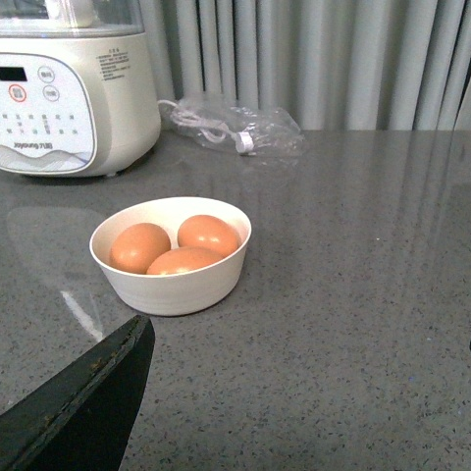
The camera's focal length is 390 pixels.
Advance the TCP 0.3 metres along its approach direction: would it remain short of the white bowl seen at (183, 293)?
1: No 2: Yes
1
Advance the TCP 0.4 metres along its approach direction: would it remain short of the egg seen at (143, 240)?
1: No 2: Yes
1
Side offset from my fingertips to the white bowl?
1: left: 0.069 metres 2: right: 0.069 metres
1
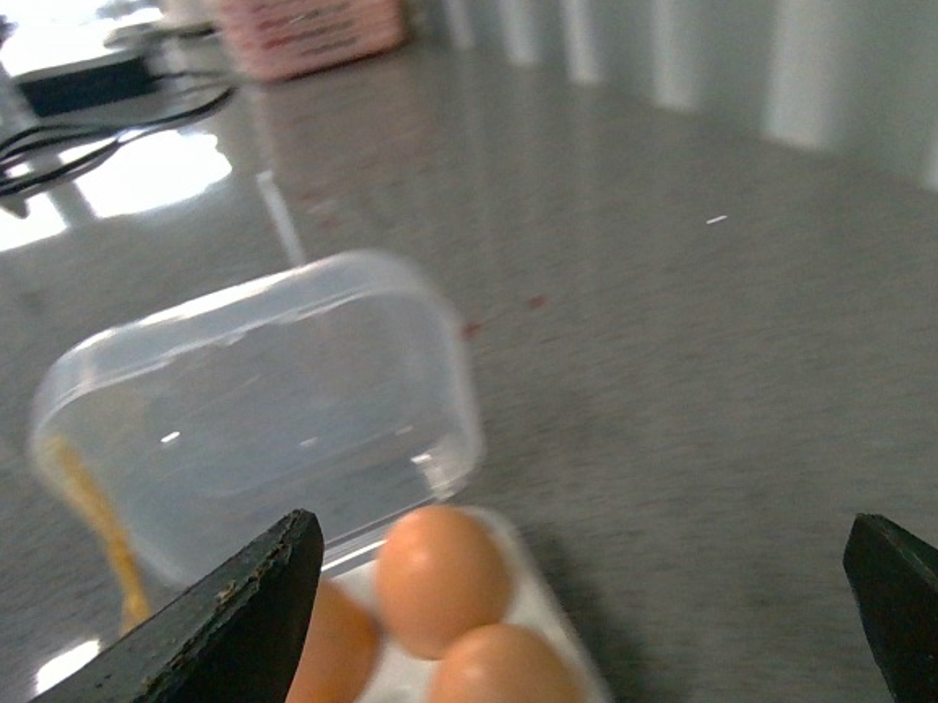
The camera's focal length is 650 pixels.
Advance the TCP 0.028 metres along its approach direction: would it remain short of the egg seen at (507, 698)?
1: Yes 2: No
2
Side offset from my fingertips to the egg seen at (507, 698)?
left: 0.011 metres
